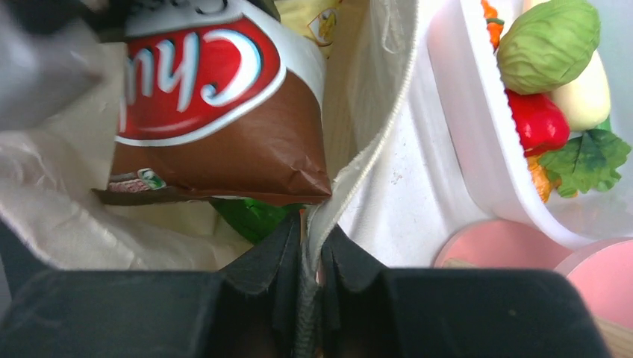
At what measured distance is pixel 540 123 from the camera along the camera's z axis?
0.365 m

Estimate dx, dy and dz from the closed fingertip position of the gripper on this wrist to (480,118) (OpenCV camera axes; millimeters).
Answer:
(173, -79, 179)

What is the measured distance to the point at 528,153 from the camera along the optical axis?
0.398 meters

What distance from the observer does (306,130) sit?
134 mm

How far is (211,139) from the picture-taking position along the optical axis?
13.3 cm

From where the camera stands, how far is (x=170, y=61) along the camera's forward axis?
14.0 cm

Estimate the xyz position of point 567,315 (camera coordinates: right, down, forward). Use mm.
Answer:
(24, 13, 31)

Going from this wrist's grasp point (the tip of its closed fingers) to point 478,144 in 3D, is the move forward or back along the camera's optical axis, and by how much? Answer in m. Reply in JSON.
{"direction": "forward", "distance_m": 0.205}

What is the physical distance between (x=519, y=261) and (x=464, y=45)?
0.893ft

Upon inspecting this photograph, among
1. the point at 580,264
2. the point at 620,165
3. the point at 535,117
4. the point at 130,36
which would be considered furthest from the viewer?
the point at 620,165

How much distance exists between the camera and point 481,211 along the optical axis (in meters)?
0.429

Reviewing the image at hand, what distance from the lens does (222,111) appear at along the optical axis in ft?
0.432

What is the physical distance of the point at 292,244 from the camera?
10.6 cm

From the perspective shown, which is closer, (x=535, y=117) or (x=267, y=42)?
(x=267, y=42)

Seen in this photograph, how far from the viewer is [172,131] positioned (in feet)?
0.456

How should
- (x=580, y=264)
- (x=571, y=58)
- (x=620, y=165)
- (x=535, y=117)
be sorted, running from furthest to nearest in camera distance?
(x=620, y=165), (x=535, y=117), (x=571, y=58), (x=580, y=264)

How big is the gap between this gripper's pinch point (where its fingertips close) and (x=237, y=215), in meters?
0.226

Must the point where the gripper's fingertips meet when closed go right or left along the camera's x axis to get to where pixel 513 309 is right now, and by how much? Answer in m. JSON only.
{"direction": "right", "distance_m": 0.022}

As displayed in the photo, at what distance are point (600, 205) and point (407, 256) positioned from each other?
254 millimetres

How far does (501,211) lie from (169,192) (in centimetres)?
37.3

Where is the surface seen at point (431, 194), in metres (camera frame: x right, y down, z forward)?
(0.155, 0.021, 0.426)

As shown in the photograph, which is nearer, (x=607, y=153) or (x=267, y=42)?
(x=267, y=42)

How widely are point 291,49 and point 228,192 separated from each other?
0.069 meters

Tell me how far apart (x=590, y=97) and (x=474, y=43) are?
0.207 meters

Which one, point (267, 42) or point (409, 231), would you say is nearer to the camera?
point (267, 42)

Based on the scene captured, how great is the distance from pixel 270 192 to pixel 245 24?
0.073 m

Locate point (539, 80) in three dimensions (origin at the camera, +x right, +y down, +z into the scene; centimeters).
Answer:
(24.0, -10.4, 34.1)
